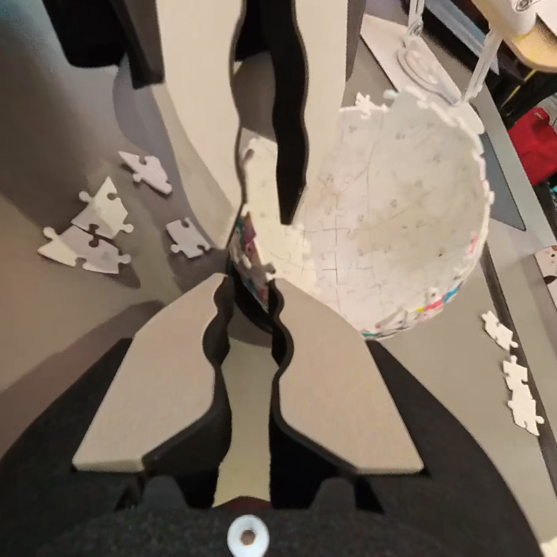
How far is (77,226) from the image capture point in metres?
0.185

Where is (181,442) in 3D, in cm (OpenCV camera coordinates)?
(-2.0, 3.3, 6.2)

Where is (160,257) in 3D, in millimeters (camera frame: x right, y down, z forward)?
(-75, -11, 203)

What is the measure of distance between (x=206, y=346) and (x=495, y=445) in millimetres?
270

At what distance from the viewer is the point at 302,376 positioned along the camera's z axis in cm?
8.1

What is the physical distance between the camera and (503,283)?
37.6cm

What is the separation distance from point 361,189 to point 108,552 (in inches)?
8.47

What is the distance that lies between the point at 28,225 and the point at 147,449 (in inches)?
6.74

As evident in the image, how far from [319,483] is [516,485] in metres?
0.267

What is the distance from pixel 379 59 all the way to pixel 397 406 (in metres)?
0.538

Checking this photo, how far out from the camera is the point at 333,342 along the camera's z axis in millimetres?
93

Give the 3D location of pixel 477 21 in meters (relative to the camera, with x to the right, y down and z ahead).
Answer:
(0.368, -0.476, 0.718)

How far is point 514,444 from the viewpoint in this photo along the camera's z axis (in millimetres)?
266

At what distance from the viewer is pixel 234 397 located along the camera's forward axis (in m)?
0.181

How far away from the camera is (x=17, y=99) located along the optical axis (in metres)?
0.209

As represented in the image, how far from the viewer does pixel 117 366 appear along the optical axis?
7.9cm

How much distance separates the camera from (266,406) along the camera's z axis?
0.615 feet
